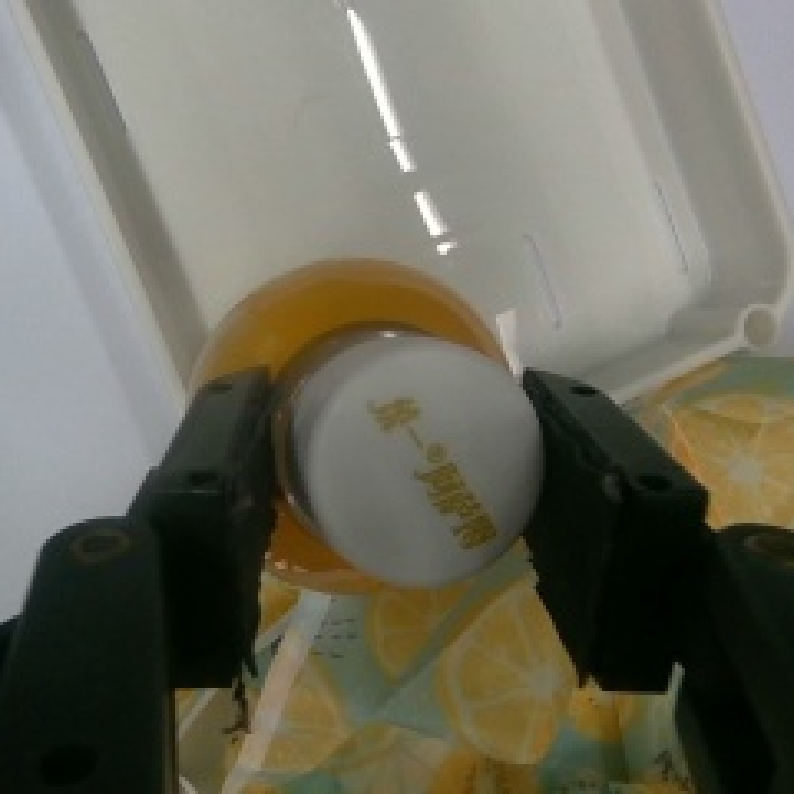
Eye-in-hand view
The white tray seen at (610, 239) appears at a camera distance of 0.261 m.
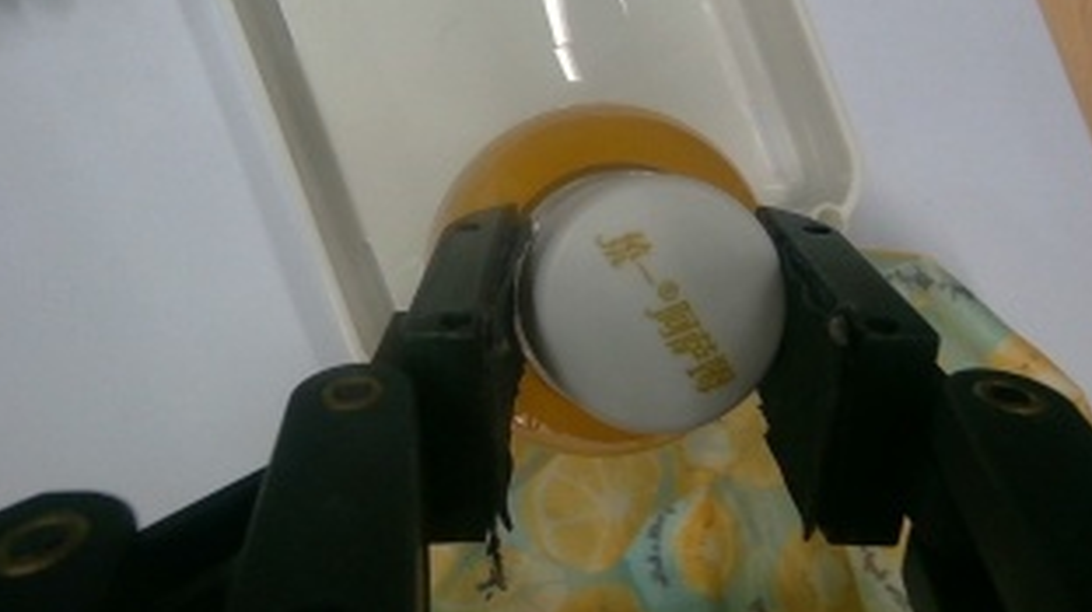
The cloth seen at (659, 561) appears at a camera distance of 0.310 m.
